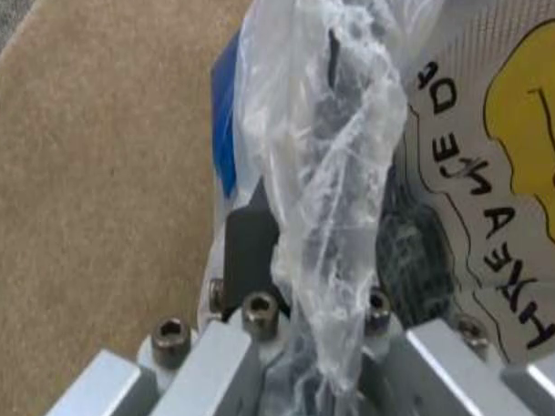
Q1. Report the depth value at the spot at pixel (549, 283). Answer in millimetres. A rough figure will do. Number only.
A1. 227

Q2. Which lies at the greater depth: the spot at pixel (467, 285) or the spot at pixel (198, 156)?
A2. spot at pixel (198, 156)

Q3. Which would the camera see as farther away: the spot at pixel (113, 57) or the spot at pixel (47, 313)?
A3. spot at pixel (113, 57)

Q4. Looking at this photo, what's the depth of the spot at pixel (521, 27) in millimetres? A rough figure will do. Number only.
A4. 192

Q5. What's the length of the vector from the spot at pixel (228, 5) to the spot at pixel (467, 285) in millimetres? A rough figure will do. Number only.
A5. 330

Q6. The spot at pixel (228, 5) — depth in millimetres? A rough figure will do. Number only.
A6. 473

